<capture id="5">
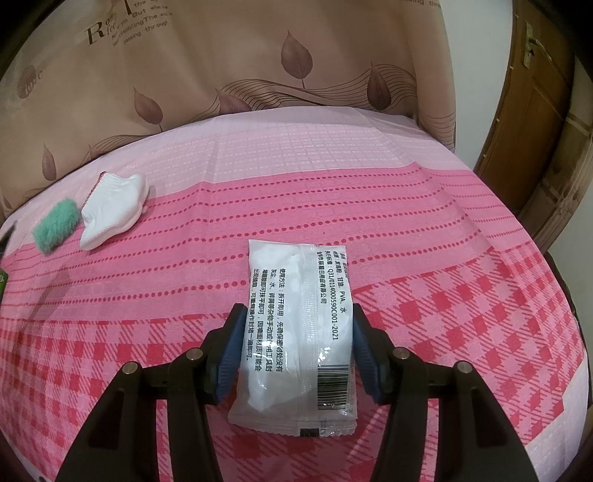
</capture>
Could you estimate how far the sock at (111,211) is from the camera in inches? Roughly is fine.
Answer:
6 in
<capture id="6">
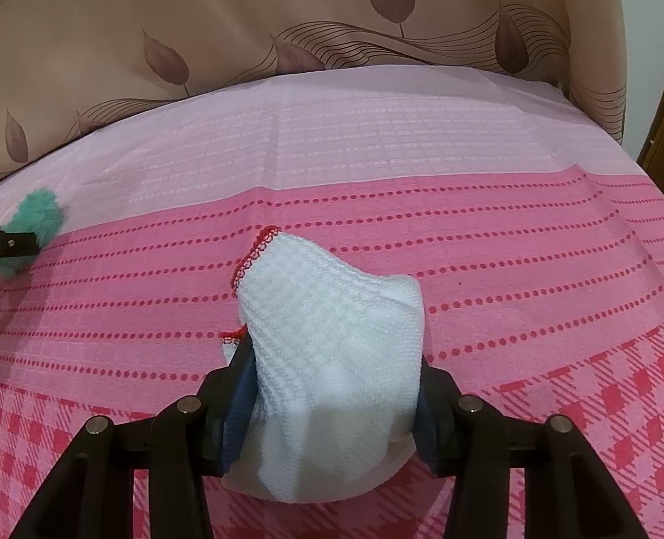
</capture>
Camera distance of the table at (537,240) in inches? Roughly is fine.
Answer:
6 in
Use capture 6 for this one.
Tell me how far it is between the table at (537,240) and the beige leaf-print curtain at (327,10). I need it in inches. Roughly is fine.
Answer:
12 in
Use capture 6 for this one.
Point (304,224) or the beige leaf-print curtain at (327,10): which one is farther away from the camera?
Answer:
the beige leaf-print curtain at (327,10)
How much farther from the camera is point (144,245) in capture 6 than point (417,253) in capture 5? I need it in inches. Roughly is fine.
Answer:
1 in
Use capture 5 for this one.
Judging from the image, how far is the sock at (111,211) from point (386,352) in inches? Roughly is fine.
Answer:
9 in
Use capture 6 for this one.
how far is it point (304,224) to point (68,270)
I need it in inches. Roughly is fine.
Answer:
7 in
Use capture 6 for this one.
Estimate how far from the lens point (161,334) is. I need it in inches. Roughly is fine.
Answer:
5 in
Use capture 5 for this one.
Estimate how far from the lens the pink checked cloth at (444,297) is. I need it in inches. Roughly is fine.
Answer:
5 in
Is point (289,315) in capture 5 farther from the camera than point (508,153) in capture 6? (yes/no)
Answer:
no
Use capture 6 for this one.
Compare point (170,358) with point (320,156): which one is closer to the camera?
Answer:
point (170,358)
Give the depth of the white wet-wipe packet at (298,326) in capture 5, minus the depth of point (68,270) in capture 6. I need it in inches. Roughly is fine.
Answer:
-3 in
